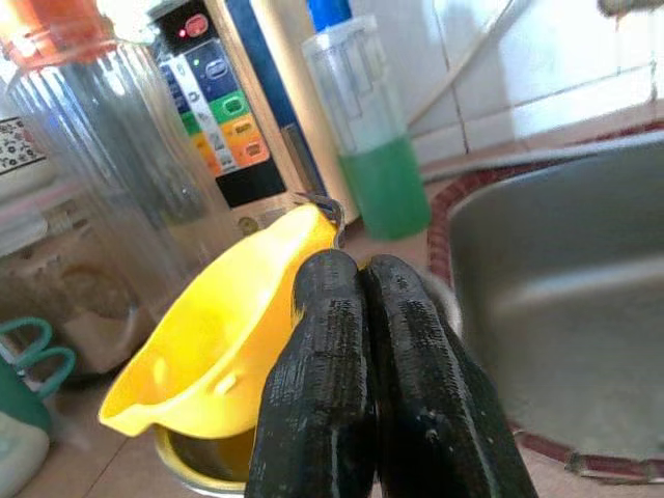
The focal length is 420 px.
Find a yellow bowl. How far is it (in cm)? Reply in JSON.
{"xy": [224, 358], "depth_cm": 15.6}
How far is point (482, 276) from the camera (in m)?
0.404
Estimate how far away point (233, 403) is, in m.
0.162
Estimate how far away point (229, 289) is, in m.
0.246
